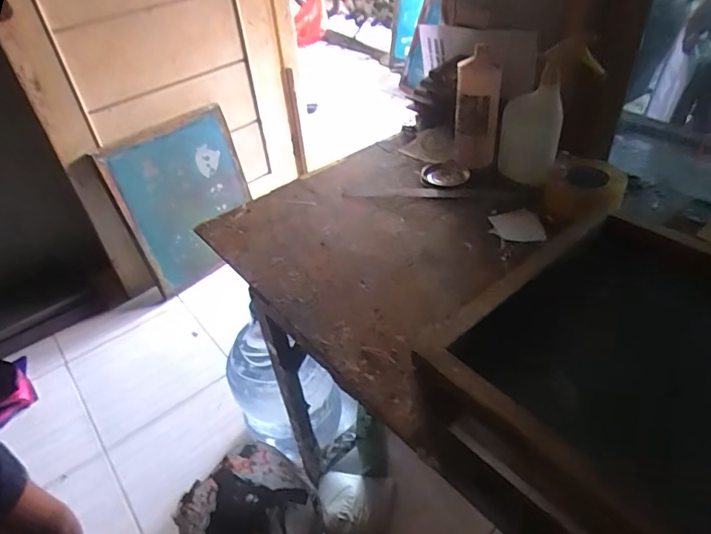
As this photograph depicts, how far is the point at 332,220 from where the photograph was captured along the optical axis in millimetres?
938

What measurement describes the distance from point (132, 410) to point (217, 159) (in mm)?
856

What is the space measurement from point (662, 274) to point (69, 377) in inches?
63.24

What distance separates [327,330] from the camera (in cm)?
72.1

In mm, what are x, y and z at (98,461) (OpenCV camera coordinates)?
(-679, 513, 1292)

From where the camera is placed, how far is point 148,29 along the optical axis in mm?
1446

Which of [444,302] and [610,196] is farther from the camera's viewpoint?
[610,196]

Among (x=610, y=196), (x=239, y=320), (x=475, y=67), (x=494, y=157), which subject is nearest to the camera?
(x=610, y=196)

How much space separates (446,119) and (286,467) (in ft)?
2.835

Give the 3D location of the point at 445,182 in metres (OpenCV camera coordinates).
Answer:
(0.186, -0.175, 1.009)

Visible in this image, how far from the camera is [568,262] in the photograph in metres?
0.762

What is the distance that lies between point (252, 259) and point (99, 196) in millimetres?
898

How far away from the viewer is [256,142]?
1829 mm

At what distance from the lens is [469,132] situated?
3.315 ft

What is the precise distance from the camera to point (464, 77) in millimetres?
941

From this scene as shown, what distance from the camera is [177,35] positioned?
150.1 cm

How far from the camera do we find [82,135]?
1.414 metres

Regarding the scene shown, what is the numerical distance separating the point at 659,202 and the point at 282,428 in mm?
914

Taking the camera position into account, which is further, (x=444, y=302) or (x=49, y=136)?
(x=49, y=136)

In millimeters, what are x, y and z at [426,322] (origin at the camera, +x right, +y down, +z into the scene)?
(102, 80, 697)

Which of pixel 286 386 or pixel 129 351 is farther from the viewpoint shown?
pixel 129 351

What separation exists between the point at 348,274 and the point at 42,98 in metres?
1.076

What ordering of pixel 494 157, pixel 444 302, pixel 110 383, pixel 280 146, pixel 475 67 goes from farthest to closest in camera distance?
pixel 280 146
pixel 110 383
pixel 494 157
pixel 475 67
pixel 444 302
